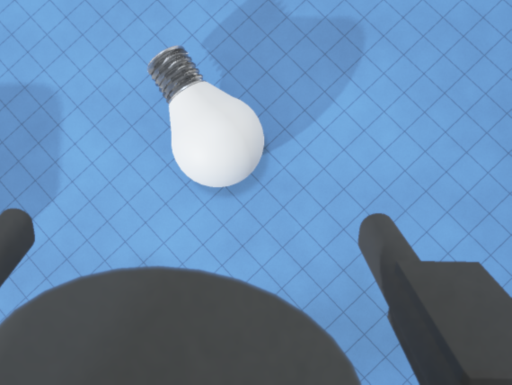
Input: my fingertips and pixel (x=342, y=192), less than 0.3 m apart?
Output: yes
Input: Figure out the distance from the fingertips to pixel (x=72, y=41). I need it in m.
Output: 0.203
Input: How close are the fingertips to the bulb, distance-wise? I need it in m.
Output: 0.097
